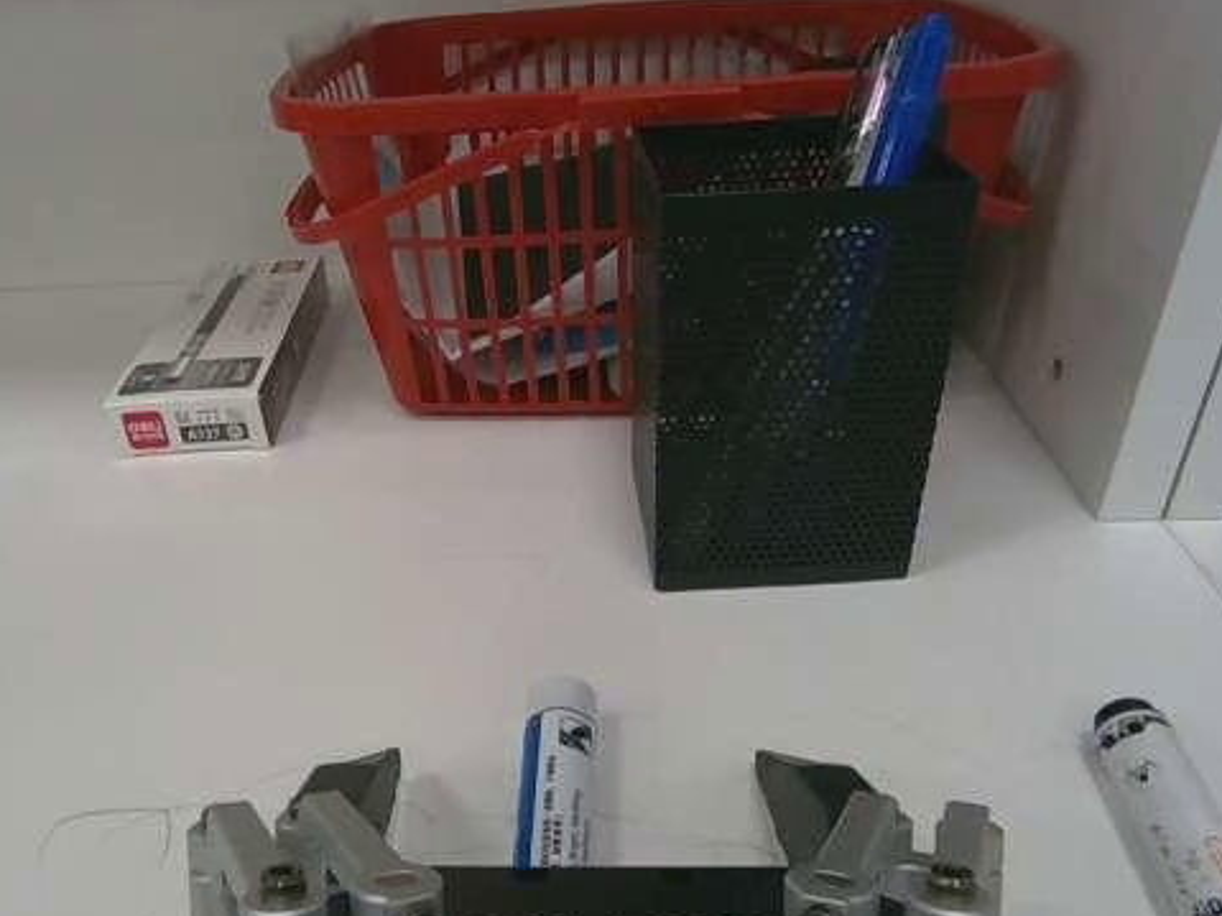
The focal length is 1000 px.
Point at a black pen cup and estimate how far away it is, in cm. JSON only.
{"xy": [787, 350], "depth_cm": 24.0}
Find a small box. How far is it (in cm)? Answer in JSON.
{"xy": [215, 350], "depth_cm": 38.3}
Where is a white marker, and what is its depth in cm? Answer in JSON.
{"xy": [1220, 912], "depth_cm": 17.5}
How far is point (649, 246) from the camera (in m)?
0.245
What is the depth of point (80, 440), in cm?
37.9
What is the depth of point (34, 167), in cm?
48.3
